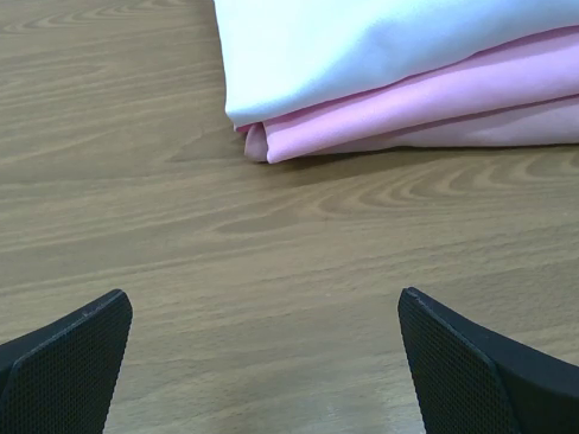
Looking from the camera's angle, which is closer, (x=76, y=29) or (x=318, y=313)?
(x=318, y=313)

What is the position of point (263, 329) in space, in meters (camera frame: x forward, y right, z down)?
(0.217, -0.012, 0.053)

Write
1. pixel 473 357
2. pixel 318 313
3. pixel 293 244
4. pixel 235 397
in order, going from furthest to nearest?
pixel 293 244 > pixel 318 313 > pixel 235 397 > pixel 473 357

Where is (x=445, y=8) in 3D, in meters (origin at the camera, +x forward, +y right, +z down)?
(0.221, 0.072, -0.097)

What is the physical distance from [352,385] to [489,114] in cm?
16.1

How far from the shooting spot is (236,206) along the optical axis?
261 millimetres

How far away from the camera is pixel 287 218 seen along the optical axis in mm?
254

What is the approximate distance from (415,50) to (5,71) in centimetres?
30.4

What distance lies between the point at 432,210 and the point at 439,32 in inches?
3.47

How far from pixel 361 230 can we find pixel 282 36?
0.356 feet

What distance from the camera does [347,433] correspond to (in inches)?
7.39

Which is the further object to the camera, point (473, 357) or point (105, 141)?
point (105, 141)

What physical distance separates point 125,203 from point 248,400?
0.445ft

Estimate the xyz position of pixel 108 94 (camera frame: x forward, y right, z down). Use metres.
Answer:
(0.326, -0.127, -0.086)

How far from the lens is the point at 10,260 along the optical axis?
249mm

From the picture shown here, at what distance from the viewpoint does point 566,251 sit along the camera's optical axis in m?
0.232

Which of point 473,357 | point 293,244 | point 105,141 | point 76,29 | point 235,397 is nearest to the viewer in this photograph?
point 473,357

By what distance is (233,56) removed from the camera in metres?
0.246

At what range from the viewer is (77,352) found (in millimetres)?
110

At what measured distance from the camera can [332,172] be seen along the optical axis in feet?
0.889

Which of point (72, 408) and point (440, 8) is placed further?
point (440, 8)

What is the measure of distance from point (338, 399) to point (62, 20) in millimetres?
372

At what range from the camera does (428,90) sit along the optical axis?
0.238 metres
